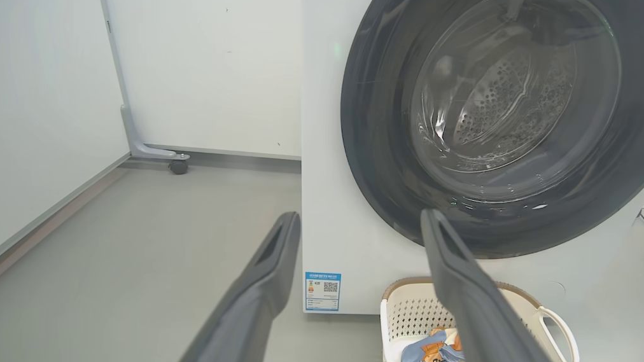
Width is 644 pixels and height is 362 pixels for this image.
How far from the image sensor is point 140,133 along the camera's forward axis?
1.136 metres

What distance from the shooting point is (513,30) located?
15.05 inches

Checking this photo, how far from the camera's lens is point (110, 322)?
24.71 inches

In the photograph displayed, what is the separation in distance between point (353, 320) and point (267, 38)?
2.653 ft

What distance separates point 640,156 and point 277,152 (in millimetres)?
957

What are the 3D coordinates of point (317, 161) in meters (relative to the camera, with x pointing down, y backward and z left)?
(-0.027, -0.464, 0.005)

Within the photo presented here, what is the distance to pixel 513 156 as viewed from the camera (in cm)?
48.4

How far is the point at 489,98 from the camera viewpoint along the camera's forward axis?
44.7 cm

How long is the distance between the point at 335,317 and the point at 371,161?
37.4 cm

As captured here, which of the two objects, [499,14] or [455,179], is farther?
[455,179]

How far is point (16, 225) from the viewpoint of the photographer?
0.739 m

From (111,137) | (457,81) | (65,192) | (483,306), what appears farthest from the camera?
(111,137)

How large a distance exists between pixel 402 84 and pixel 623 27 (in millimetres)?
278

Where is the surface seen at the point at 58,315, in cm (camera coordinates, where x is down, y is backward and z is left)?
(26.2, -63.9, 51.3)

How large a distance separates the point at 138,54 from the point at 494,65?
1022 millimetres

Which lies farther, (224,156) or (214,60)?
(224,156)

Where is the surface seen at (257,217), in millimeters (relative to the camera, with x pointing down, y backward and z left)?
(108, -941, 184)

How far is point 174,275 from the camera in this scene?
73.6cm

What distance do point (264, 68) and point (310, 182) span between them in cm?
64.0

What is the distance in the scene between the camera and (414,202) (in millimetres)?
460

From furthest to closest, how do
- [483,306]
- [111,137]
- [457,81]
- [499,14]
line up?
[111,137], [457,81], [499,14], [483,306]

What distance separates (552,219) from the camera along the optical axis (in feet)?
1.479

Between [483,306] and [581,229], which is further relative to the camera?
[581,229]
